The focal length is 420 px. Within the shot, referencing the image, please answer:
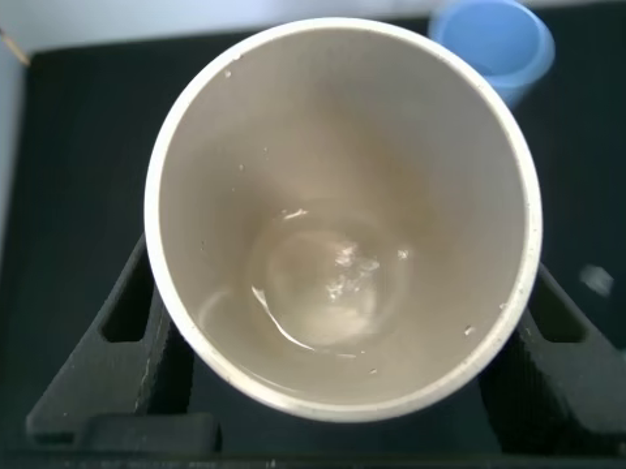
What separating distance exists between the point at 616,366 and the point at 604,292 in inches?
12.10

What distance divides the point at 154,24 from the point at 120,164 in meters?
0.155

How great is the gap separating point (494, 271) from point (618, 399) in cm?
2.7

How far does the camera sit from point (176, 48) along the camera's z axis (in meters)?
0.427

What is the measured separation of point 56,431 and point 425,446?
280mm

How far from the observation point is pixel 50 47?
412 millimetres

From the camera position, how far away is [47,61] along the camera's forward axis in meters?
0.417

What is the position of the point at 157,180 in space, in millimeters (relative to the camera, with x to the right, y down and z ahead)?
(-28, -10, 74)

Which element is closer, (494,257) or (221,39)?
(494,257)

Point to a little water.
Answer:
(325, 282)

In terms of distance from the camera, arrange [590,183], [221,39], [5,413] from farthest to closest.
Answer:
[221,39], [590,183], [5,413]

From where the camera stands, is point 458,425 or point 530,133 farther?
point 530,133

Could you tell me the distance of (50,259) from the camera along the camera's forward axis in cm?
33.8

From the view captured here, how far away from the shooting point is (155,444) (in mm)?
61

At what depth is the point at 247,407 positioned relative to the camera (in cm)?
29.6

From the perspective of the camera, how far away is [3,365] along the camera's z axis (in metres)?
0.303

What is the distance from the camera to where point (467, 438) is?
0.293m

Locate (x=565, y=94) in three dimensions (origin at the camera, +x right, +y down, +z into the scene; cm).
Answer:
(22.6, -12.6, 39.1)
